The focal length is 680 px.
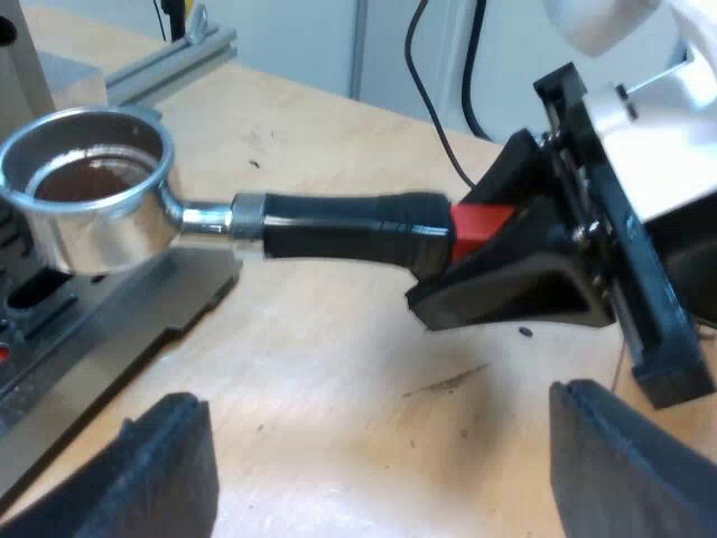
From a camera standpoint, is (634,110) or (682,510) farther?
(634,110)

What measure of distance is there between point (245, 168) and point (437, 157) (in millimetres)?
174

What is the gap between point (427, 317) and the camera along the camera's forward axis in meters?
0.264

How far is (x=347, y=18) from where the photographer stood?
1.295 meters

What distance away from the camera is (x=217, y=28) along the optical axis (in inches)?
27.71

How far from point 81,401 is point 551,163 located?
0.251 meters

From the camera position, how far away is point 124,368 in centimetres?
36.5

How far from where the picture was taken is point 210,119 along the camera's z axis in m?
0.626

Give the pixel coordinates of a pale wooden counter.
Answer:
(336, 370)

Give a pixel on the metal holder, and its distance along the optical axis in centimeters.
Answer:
[101, 230], 22.5 centimeters

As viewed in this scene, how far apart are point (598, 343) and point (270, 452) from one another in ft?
0.756

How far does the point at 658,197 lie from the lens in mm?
206

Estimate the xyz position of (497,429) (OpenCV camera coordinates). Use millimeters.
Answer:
(75, 83, 393)

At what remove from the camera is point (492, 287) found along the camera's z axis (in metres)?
0.242

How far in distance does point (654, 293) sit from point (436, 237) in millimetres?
77

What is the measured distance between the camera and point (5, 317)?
1.127ft

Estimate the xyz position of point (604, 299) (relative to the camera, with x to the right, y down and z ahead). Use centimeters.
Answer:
(7.8, 0.5, 22.6)

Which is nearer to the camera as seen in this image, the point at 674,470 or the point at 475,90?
the point at 674,470

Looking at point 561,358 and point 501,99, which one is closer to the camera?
point 561,358

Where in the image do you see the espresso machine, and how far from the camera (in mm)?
(78,336), 342 mm
